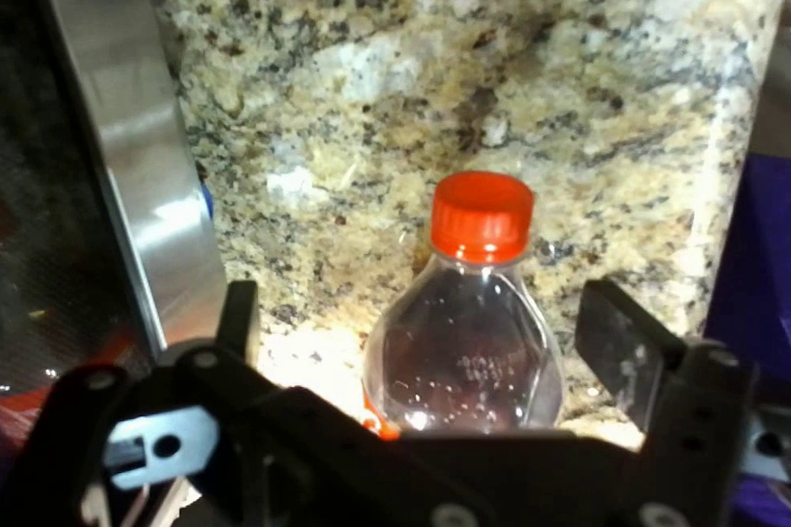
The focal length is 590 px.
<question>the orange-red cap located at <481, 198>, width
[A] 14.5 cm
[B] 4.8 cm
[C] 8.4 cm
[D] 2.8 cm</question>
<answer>D</answer>
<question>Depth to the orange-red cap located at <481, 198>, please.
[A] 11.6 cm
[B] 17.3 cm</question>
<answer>B</answer>
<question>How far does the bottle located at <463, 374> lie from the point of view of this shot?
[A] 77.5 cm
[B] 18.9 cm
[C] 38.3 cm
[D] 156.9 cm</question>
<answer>B</answer>
